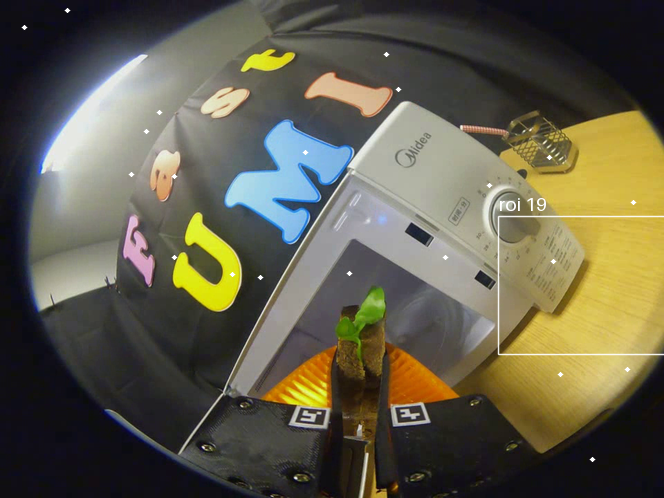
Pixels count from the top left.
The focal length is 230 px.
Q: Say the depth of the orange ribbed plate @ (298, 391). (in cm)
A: 8.2
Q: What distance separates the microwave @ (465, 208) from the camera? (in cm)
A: 12.6
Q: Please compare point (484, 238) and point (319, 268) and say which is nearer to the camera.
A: point (484, 238)
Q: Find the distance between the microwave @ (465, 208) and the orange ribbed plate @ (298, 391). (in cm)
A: 15.2
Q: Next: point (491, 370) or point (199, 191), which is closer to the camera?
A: point (491, 370)
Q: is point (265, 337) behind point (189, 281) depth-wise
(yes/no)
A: no
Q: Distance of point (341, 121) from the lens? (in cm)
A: 55.7
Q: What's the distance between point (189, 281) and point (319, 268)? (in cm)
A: 79.2
